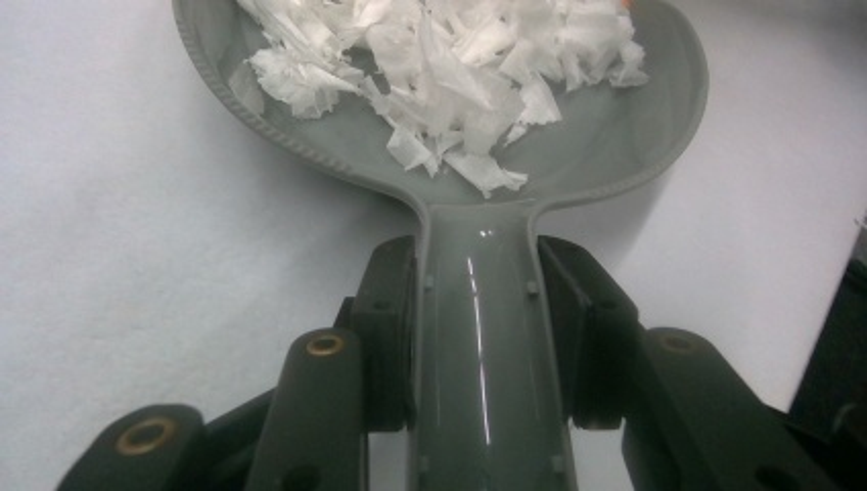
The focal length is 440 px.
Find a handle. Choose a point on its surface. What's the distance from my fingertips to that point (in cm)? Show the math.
Where the fingertips would meet: pixel (474, 270), depth ≈ 11.2 cm
Handle: pixel (489, 430), depth ≈ 7.4 cm
Ahead = object depth - fingertip depth = 7.4 - 11.2 = -3.8 cm
Right of the fingertips ≈ -0.1 cm
Down from the fingertips ≈ 2.4 cm
Total distance = √(ahead² + right² + down²) = √((-3.8)² + (-0.1)² + 2.4²) = 4.5 cm
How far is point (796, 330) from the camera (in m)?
0.155
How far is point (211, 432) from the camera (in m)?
0.060
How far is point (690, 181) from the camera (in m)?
0.176
